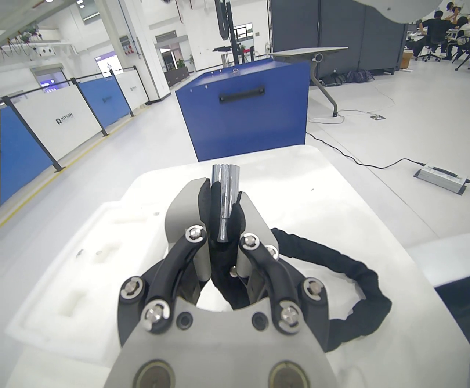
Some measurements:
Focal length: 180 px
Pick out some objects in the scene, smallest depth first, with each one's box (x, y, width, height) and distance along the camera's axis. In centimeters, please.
- white foam tray: [6, 202, 161, 164], 24.1 cm
- blue partition panel: [176, 59, 134, 102], 54.6 cm
- white folding table: [268, 47, 80, 70], 183.1 cm
- white partition panel: [15, 85, 86, 75], 287.1 cm
- black bag: [346, 70, 29, 13], 338.0 cm
- cardboard box: [400, 50, 13, 19], 356.1 cm
- black bag: [321, 73, 25, 14], 356.3 cm
- blue partition panel: [79, 76, 51, 52], 389.0 cm
- white partition panel: [116, 70, 32, 40], 492.2 cm

